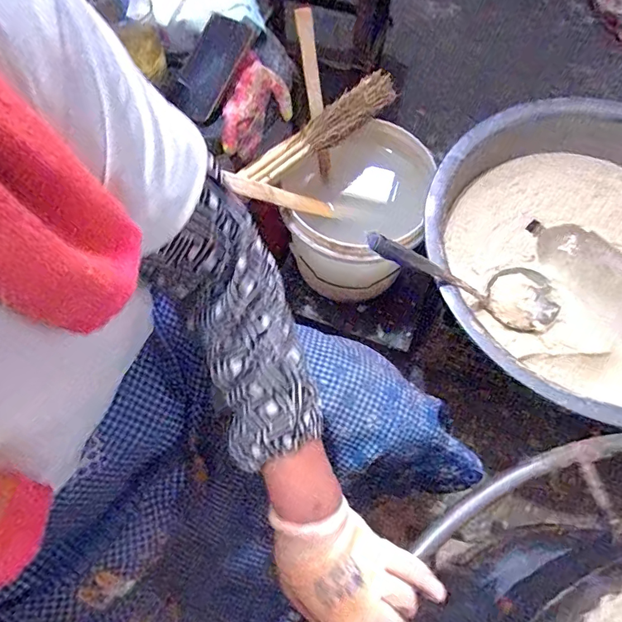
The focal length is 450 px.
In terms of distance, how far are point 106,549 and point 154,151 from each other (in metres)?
0.36

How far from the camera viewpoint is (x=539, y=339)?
67.2 cm

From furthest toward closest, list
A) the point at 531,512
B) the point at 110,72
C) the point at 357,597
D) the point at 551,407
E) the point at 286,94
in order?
the point at 551,407
the point at 286,94
the point at 531,512
the point at 357,597
the point at 110,72

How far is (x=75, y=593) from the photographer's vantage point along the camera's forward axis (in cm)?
40.4

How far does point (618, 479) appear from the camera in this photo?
1.352ft

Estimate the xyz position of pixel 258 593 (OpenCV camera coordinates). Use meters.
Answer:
(-0.064, 0.348, 0.550)

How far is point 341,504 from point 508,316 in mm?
446

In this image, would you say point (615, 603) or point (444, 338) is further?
point (444, 338)

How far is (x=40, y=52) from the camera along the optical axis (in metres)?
0.20

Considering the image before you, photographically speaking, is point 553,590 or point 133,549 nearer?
point 553,590

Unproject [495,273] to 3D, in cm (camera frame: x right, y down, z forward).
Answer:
(29.8, -6.1, 72.2)

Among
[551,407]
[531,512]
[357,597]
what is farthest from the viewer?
[551,407]

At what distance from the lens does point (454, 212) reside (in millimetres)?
749

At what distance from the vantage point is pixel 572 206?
761 millimetres

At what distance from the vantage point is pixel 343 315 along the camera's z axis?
0.91m

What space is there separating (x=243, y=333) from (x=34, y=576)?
28.6 centimetres

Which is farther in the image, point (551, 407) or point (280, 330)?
point (551, 407)

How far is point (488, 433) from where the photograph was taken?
0.81 m

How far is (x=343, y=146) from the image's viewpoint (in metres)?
0.78

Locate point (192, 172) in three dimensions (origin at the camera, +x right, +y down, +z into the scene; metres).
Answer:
(-0.076, -0.089, 0.287)

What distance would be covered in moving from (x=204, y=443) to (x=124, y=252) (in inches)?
11.07

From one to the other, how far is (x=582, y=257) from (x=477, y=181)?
204 millimetres

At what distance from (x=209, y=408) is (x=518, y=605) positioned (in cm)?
31.7
